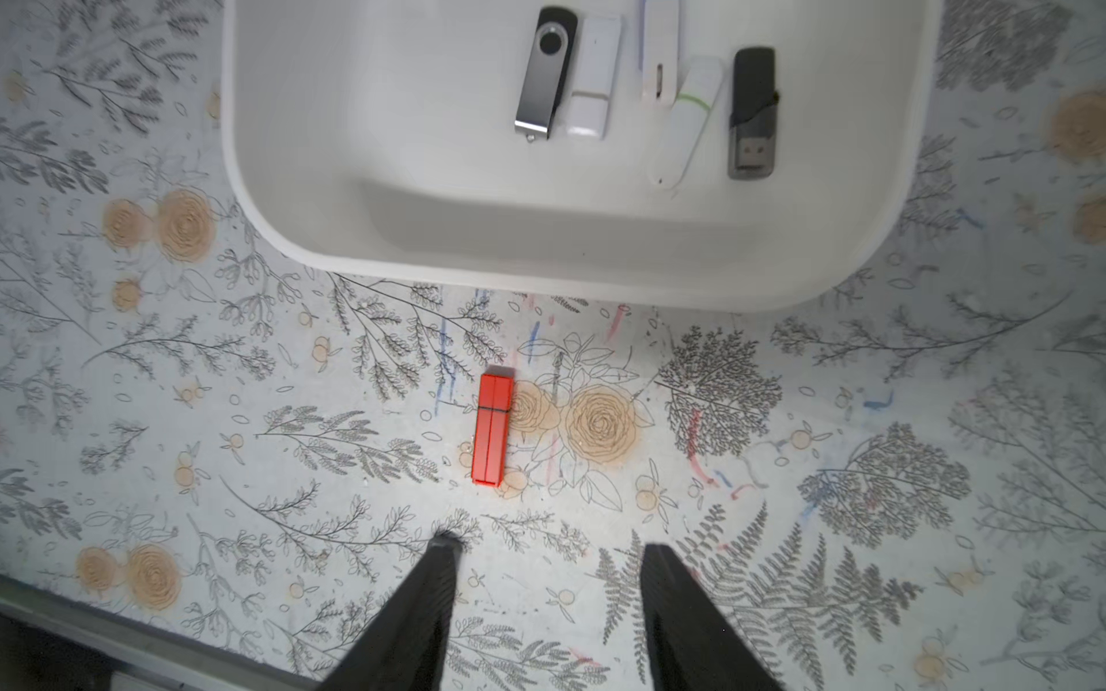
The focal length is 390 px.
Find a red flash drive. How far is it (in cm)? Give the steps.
Position in the image: (489, 444)
Edges: (485, 484), (497, 376)
Size in pixels = sqrt((497 - 485)**2 + (484 - 376)**2) = 109 px
Physical size ~ 5.4 cm
Distance from the camera = focal length * physical size / size in pixels = 390 * 5.4 / 109 = 19.3 cm
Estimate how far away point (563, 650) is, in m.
0.213
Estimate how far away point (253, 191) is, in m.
0.150
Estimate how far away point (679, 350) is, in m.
0.198
